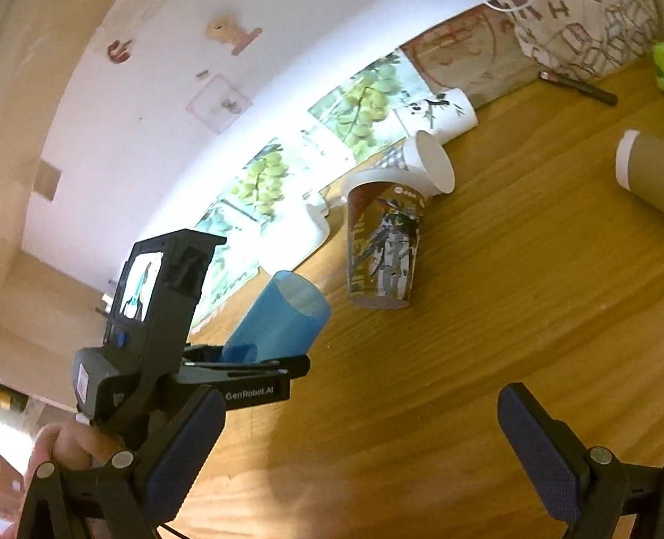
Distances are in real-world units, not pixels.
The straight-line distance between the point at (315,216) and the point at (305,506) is 337 mm.
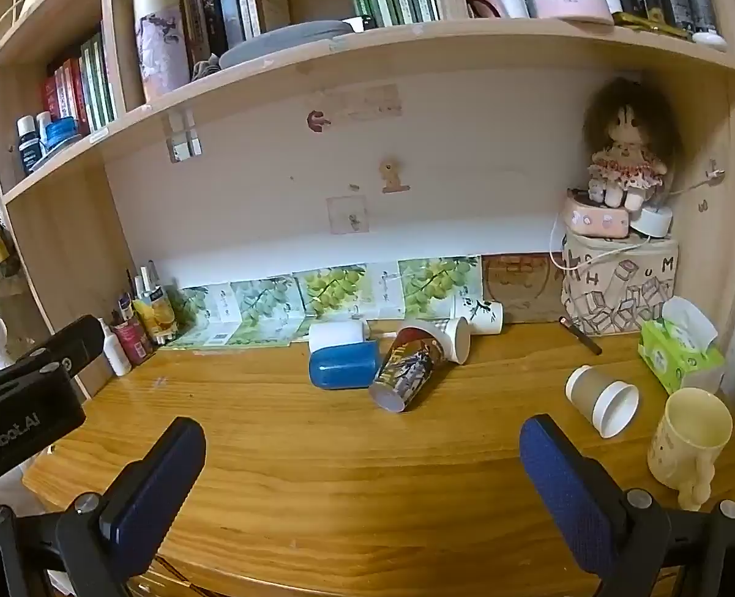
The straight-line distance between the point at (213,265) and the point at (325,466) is 528 mm.
